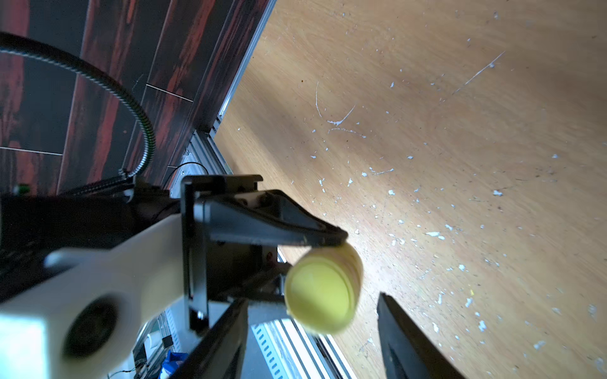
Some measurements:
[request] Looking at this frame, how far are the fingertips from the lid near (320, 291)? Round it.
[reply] about 1 cm
